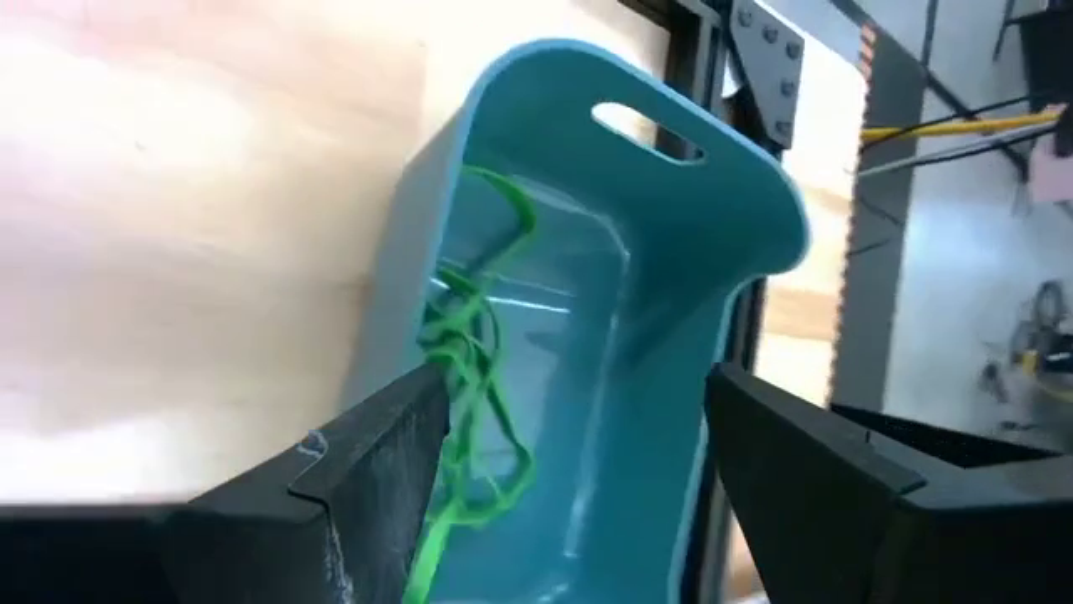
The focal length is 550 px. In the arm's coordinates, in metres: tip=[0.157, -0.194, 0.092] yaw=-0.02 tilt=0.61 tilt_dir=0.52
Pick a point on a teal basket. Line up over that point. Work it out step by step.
Teal basket: at (661, 227)
Spot straight below the gripper: (417, 334)
Gap right in the image ≈ 0.104 m
Gap up in the image ≈ 0.041 m
Image right, in the arm's axes = (cos(yaw), sin(yaw)) = (cos(-0.02), sin(-0.02)) = (1.000, -0.020)
Image up, in the arm's axes = (-sin(yaw), cos(yaw)) = (0.020, 1.000)
Move = gap right × image right + gap up × image up = 0.104 × (1.000, -0.020) + 0.041 × (0.020, 1.000) = (0.105, 0.039) m
New position = tip + move = (0.157, -0.194) + (0.105, 0.039) = (0.262, -0.155) m
Distance to move = √(0.105² + 0.039²) = 0.112 m
Lined up already (within 0.02 m)? 0.112 ≥ 0.02, so no
